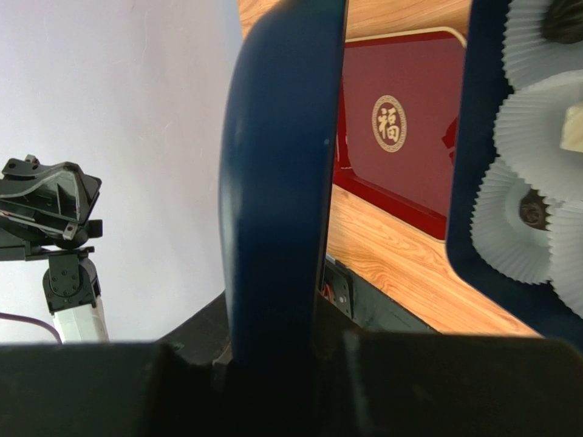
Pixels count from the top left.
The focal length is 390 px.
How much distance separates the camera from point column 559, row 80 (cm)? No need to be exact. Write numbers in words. Twenty centimetres.
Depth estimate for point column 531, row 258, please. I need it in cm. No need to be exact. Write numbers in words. Twenty-five centimetres.
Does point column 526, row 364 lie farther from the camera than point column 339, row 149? No.
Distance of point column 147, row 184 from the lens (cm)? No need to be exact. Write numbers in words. Eighty-one centimetres.
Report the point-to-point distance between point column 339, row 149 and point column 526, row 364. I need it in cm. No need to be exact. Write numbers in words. Forty-eight centimetres.
